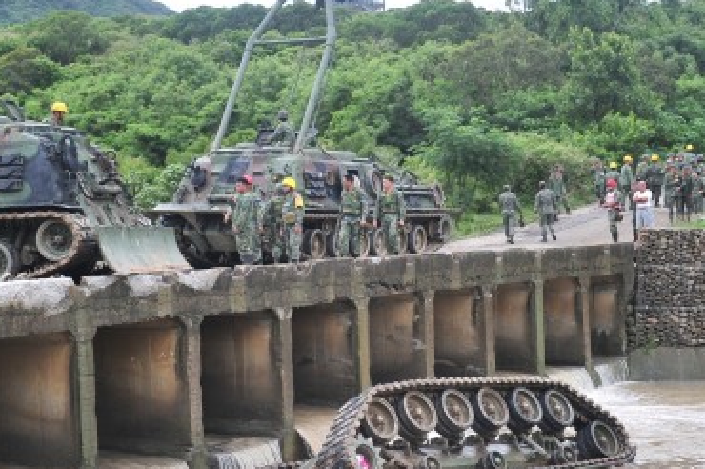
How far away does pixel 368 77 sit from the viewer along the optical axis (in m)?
53.6

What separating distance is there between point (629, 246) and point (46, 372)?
16.0 metres

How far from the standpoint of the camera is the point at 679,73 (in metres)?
56.9

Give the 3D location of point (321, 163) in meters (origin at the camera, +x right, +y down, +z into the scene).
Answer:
(-0.64, -1.44, 27.30)

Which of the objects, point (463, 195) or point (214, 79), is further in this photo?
point (214, 79)

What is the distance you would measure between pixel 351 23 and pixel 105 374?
5429cm

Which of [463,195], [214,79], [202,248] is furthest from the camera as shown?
[214,79]

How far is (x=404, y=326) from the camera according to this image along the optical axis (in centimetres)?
2332

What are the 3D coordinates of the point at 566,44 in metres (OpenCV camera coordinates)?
(8.85, -7.83, 55.74)

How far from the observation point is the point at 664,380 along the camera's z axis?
27989mm

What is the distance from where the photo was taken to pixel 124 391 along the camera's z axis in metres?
18.5

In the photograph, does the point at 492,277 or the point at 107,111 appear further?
the point at 107,111

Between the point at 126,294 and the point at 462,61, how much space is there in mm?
35970

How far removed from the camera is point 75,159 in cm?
2145

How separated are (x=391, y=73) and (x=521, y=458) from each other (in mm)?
36966

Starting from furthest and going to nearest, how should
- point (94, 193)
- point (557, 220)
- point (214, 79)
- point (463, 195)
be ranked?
point (214, 79) > point (463, 195) > point (557, 220) > point (94, 193)

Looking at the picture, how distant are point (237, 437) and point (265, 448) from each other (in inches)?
37.0

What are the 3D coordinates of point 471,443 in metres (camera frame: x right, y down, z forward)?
(1.48, 2.59, 16.73)

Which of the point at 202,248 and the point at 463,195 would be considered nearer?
the point at 202,248

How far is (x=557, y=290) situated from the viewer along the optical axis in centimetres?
2832

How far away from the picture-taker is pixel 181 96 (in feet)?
167

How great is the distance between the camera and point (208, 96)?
2015 inches

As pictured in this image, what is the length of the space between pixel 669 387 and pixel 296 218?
356 inches
